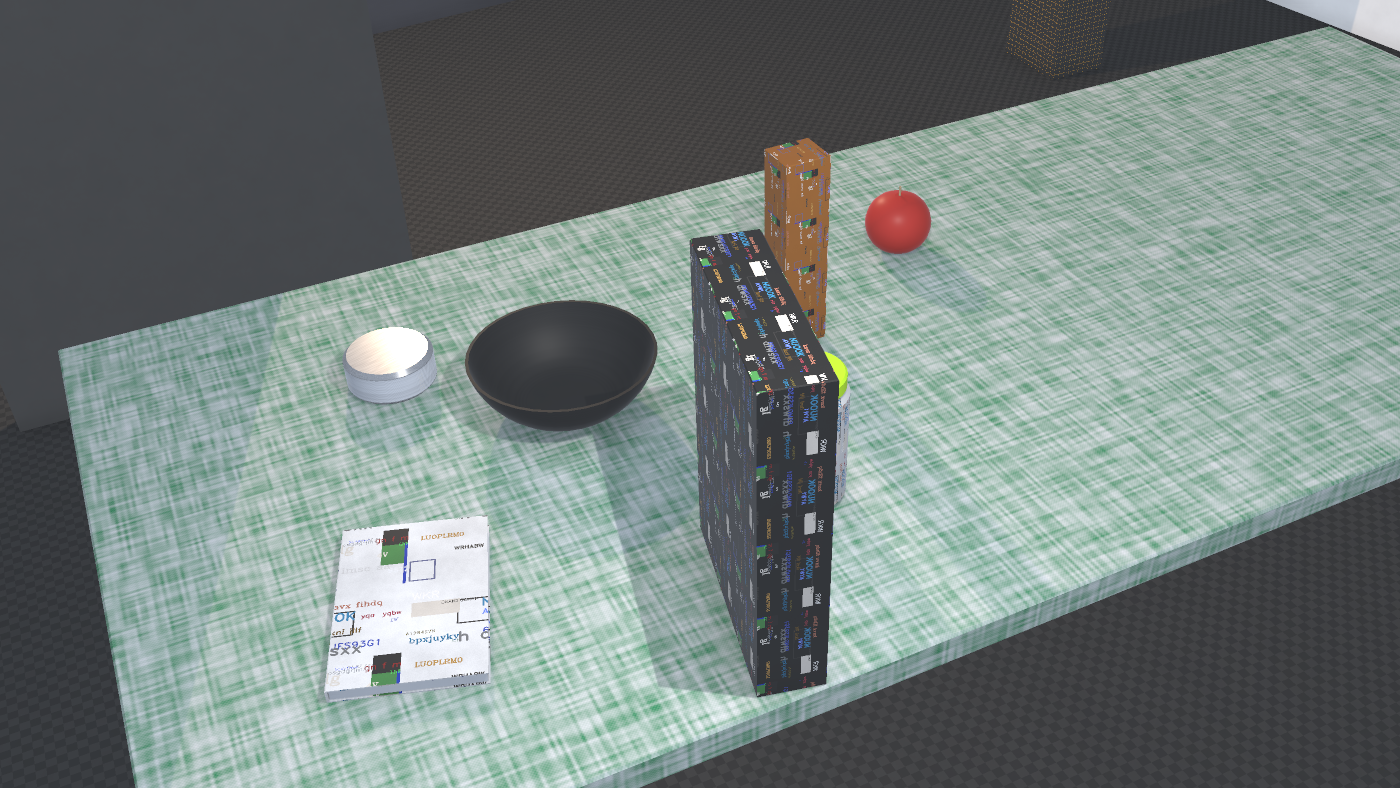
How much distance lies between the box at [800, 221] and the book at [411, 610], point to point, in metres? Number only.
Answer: 0.50
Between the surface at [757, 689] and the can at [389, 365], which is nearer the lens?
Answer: surface at [757, 689]
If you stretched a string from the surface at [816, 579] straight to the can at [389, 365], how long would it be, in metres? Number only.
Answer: 0.53
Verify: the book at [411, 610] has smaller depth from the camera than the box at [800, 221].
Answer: Yes.
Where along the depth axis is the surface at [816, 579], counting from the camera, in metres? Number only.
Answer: 0.94
